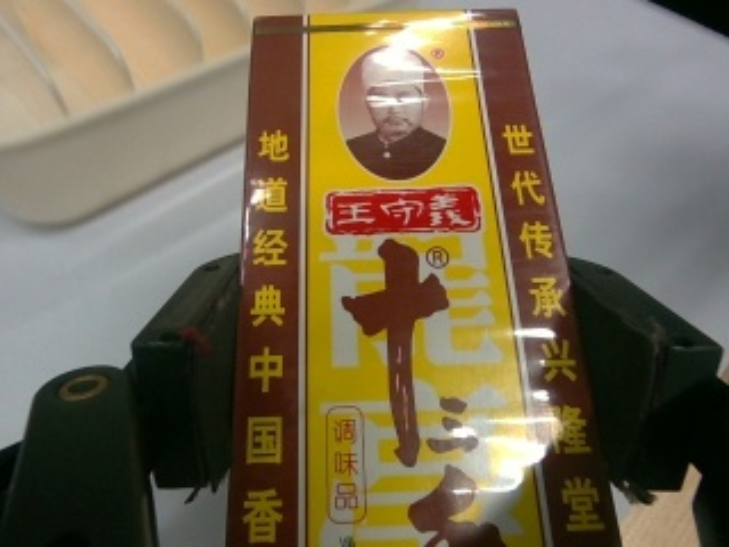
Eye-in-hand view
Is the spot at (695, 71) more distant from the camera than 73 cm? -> no
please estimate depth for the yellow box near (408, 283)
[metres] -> 0.079 m
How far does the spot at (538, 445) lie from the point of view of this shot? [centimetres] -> 7.1 cm
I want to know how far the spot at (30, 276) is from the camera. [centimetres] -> 18.3 cm
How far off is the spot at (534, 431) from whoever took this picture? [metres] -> 0.071 m
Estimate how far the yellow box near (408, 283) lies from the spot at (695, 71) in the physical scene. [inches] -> 13.2 in
